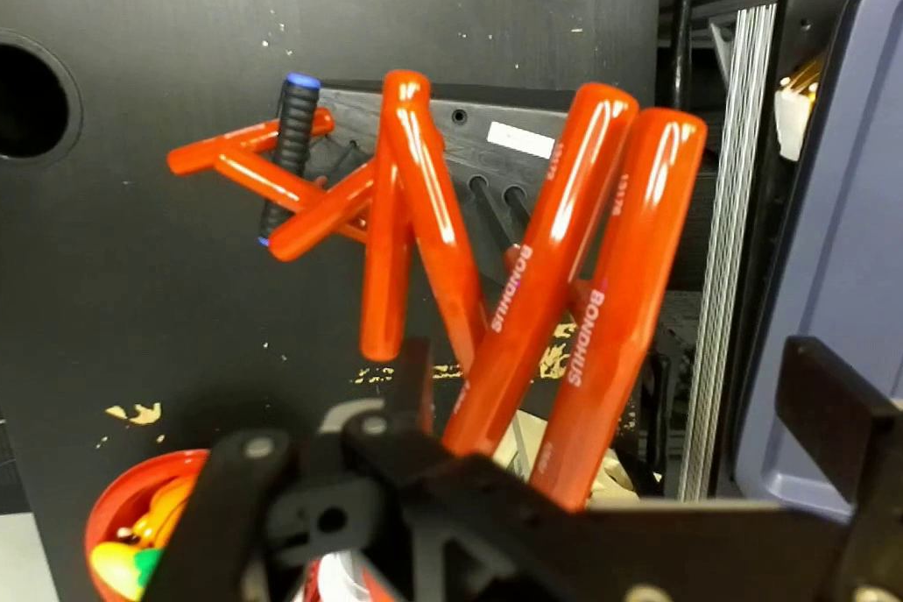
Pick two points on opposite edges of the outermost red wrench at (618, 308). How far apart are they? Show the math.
Physical size ≈ 1.9 cm
Endpoints: (587, 299), (657, 320)
Size in the image = √((657 - 587)² + (320 - 299)²) = 73 px
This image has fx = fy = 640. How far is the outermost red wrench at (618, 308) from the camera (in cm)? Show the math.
Depth = focal length · physical size / size in the image = 640 · 1.9 / 73 = 16.7 cm
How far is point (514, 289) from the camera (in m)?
0.19
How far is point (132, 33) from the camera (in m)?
0.41
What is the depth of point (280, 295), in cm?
48.2
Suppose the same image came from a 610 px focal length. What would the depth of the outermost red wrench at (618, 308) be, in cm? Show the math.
Depth = focal length · physical size / size in the image = 610 · 1.9 / 73 = 15.9 cm
